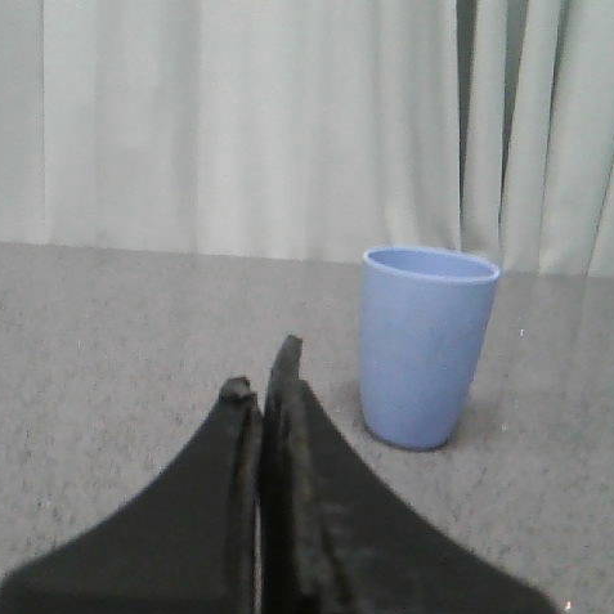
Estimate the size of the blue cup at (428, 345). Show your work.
Actual size ≈ 12.6 cm
Opposite edges: (424, 449), (432, 248)
Size in the image = √((432 − 424)² + (449 − 248)²) = 201 px
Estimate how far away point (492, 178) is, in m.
0.798
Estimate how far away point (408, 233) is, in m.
0.820
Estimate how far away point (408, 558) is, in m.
0.066
